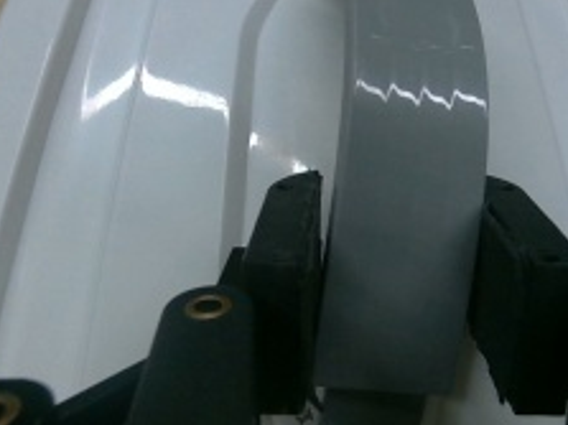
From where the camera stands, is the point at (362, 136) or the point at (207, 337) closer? the point at (207, 337)
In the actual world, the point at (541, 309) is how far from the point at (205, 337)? 44 mm
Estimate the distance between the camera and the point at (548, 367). 74 mm
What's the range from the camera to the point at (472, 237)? 88 mm
